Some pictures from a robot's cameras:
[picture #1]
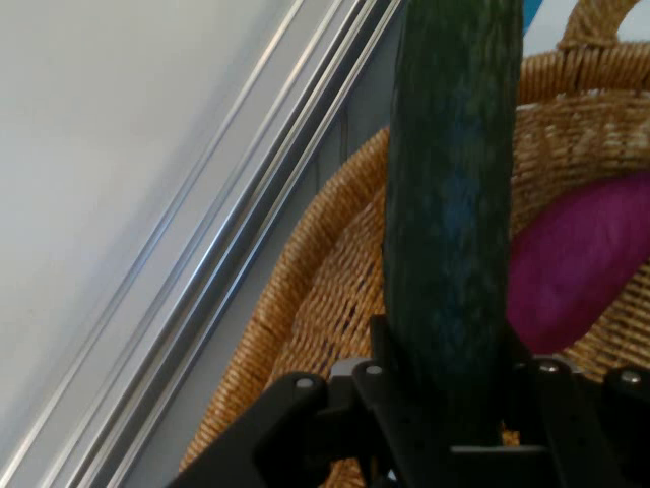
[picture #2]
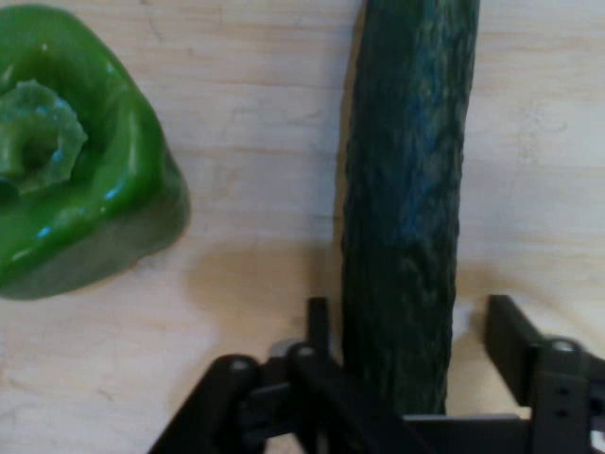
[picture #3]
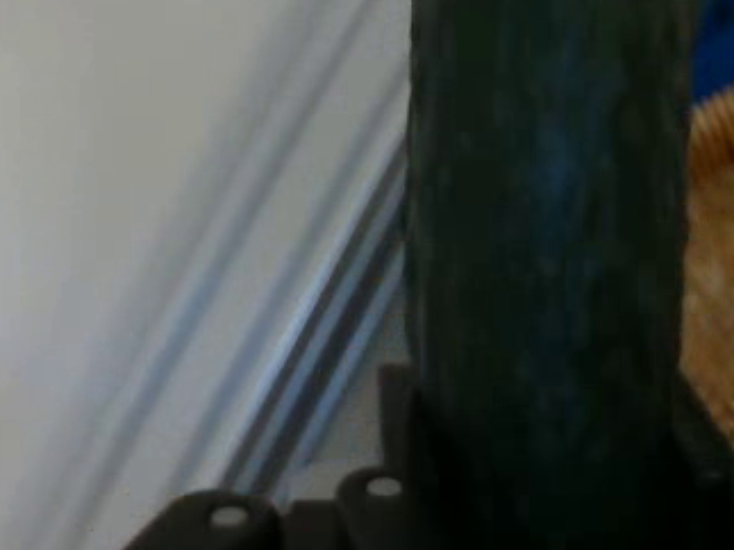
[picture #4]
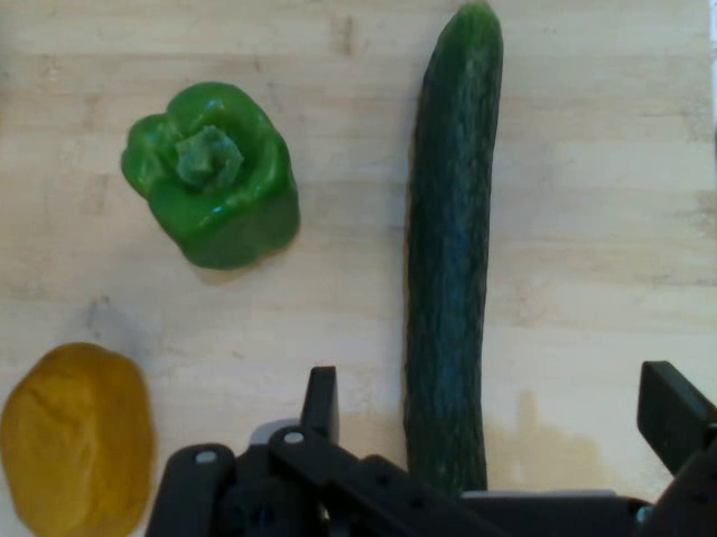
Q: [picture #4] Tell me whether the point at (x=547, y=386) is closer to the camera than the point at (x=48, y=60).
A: yep
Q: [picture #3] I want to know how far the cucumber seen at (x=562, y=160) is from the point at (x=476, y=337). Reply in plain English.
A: It comes to 0.8 inches.
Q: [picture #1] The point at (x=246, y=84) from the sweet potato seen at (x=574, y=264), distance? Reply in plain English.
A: Estimated: 11.0 inches.
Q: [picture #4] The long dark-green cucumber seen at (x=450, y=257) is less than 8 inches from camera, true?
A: nope
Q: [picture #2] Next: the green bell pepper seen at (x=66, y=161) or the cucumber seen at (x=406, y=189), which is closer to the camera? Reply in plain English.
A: It's the green bell pepper.
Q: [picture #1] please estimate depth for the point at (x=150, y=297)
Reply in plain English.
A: The point at (x=150, y=297) sits about 16.4 inches away.
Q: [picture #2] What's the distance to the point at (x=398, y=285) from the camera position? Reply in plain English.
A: 6.9 inches or so.
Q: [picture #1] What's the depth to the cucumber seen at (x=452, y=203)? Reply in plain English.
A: Roughly 5.3 inches from the viewpoint.
